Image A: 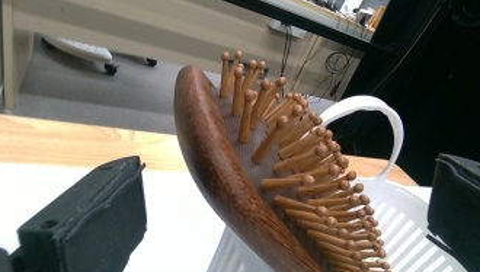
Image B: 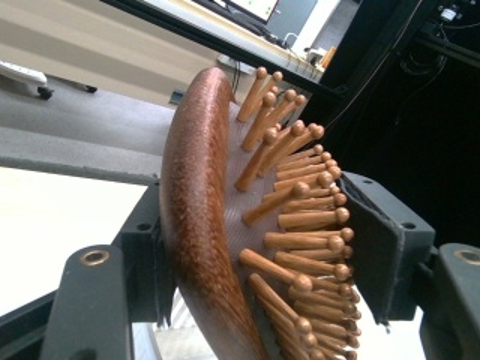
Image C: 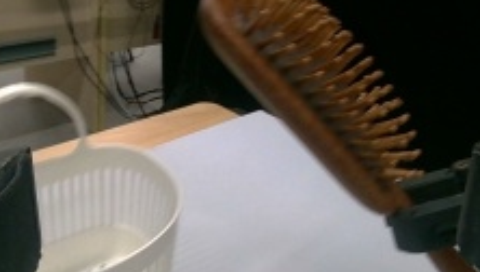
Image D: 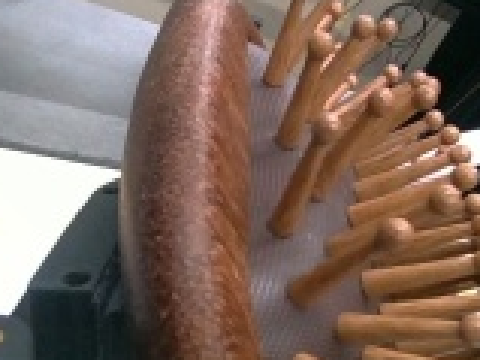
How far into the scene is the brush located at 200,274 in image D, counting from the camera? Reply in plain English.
Estimated at 6.2 centimetres.
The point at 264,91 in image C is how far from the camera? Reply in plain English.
Around 19.7 centimetres.
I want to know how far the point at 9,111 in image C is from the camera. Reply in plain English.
That's 183.4 centimetres.
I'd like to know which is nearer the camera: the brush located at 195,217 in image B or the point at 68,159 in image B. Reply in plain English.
That would be the brush located at 195,217 in image B.
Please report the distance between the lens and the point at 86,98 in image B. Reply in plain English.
Somewhere near 177.6 centimetres.
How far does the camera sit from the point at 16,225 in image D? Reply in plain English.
It's 30.4 centimetres away.
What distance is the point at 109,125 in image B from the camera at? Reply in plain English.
Depth: 166.2 centimetres.
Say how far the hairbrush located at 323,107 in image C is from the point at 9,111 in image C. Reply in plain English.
Best guess: 190.3 centimetres.
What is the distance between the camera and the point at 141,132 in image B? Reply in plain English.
Estimated at 176.5 centimetres.
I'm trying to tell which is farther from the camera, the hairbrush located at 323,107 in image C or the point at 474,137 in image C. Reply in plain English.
The point at 474,137 in image C is further.
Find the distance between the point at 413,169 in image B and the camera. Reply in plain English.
Depth: 129.7 centimetres.
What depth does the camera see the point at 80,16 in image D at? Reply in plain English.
200.5 centimetres from the camera.
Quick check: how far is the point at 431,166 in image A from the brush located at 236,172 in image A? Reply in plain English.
147.7 centimetres or so.
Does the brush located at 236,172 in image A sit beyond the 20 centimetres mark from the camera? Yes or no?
no
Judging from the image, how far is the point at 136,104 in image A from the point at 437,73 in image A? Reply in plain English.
It comes to 137.5 centimetres.
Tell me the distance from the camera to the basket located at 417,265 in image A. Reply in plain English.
It's roughly 21.8 centimetres from the lens.
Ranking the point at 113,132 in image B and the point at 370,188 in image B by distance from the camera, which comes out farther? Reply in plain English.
The point at 113,132 in image B.
